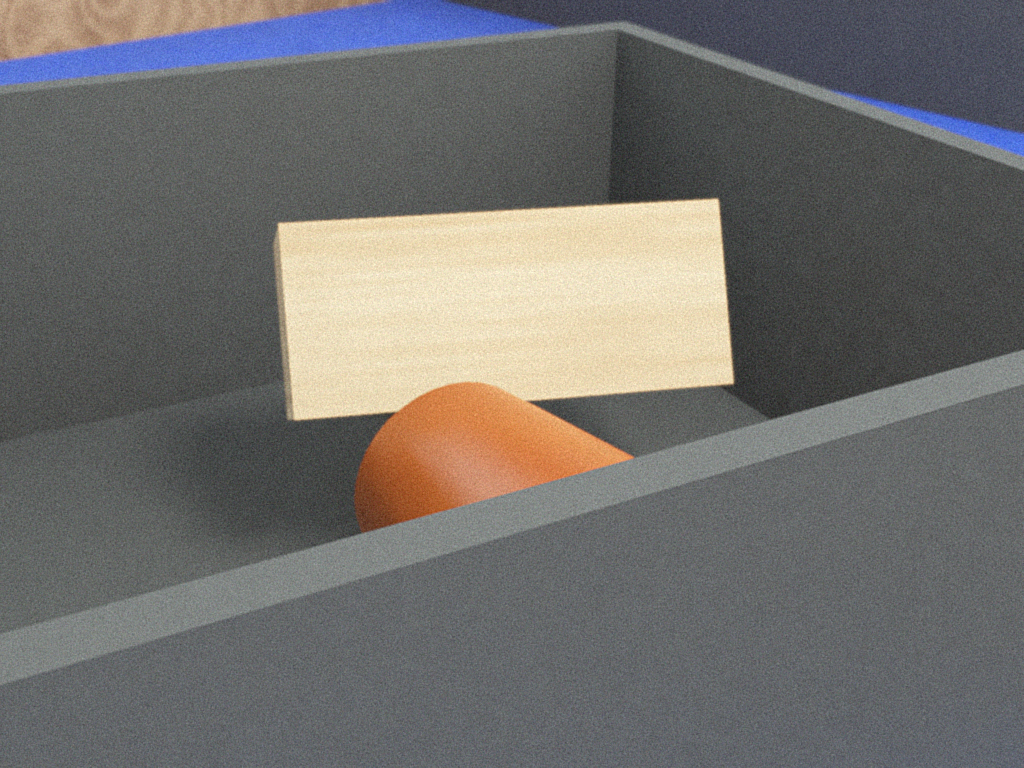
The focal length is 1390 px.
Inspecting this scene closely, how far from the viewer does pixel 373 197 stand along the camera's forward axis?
0.50 m

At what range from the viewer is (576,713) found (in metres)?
0.23

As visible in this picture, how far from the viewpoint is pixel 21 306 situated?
45.3 cm

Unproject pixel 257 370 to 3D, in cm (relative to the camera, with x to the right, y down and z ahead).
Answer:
(-9.3, -0.5, 50.7)

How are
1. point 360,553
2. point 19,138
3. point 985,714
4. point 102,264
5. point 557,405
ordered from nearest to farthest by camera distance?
point 360,553
point 985,714
point 19,138
point 102,264
point 557,405

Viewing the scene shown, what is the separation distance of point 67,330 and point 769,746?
29.6 centimetres

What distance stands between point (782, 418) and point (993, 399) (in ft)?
0.14

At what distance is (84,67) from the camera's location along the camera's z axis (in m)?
0.95

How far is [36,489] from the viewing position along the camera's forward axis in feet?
1.44

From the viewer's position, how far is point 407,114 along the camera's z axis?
1.629ft

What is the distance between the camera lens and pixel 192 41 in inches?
40.37

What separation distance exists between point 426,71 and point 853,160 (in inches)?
6.13

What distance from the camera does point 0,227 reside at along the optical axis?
43.9 cm

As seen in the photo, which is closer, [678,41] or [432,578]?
[432,578]

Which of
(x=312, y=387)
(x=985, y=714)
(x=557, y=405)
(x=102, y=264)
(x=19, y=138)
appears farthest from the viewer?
(x=557, y=405)

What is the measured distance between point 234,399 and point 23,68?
1.787 feet

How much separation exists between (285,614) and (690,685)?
8.3cm

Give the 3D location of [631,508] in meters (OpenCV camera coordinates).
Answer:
(0.019, 0.019, 0.216)

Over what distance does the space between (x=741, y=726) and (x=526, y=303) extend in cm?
15.4

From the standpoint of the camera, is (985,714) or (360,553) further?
(985,714)

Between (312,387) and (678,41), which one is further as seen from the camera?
(678,41)

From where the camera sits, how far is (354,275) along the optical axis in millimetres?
368

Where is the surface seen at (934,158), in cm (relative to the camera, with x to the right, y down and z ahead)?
(12.3, -6.6, 40.3)
